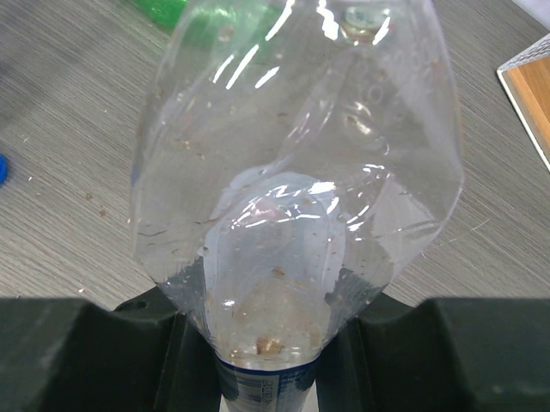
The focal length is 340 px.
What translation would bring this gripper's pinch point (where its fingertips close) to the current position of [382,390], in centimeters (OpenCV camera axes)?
(1.9, 1.1, -9.7)

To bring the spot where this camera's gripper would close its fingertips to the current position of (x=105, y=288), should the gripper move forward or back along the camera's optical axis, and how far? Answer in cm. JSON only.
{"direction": "forward", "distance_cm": 10.0}

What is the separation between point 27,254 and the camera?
9.54 inches

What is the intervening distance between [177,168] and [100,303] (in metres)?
0.117

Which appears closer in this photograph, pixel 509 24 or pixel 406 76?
pixel 406 76

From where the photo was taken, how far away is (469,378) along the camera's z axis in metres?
0.029

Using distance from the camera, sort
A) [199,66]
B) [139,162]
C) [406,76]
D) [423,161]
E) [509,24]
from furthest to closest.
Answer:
1. [509,24]
2. [406,76]
3. [423,161]
4. [199,66]
5. [139,162]

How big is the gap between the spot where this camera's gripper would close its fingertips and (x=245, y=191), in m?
0.131

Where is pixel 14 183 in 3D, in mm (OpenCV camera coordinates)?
(-198, -17, 251)

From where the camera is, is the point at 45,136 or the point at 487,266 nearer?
the point at 45,136

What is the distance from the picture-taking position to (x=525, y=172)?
1.238 ft

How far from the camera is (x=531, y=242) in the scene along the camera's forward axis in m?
0.357

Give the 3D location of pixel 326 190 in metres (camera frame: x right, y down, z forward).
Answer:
(0.043, -0.013, 0.289)

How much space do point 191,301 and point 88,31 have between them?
31.1 cm

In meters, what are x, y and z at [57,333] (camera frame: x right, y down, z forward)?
(-0.024, 0.014, 0.036)

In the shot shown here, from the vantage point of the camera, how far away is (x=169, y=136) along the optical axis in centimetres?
28.3

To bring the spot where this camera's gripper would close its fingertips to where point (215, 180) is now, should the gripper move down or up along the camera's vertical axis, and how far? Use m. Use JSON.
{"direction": "up", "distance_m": 0.038}

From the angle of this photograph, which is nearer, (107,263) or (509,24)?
(107,263)

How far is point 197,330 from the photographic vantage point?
82mm

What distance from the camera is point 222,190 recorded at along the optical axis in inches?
10.70

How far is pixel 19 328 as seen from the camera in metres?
0.032

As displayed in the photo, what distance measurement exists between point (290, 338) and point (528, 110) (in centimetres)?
45.3

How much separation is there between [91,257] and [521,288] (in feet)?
1.319

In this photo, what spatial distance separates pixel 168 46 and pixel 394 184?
23.8 centimetres

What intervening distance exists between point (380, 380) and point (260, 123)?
267 mm

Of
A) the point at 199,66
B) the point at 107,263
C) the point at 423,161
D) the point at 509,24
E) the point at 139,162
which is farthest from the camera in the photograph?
the point at 509,24

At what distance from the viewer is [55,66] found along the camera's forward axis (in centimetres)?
27.8
